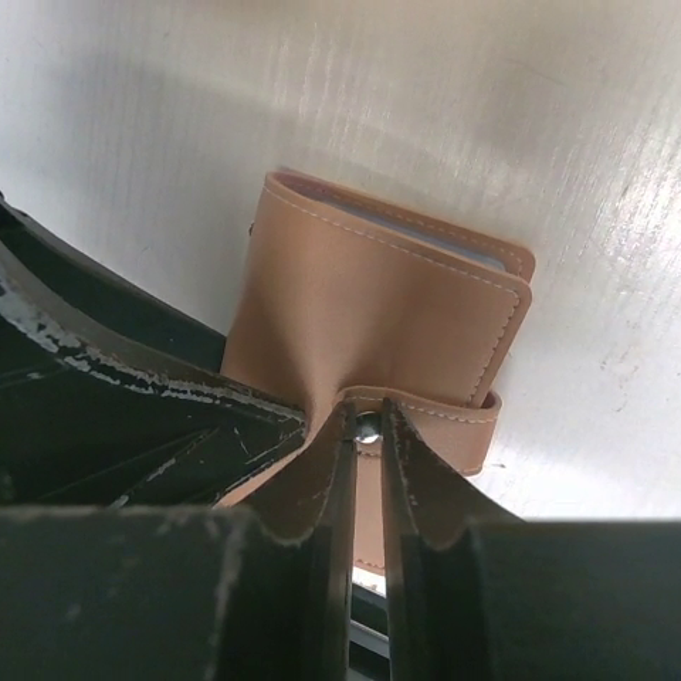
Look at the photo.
Q1. Say whether the card holder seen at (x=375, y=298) is less than 1.4 centimeters from the pincer tips. True or false?
A1. false

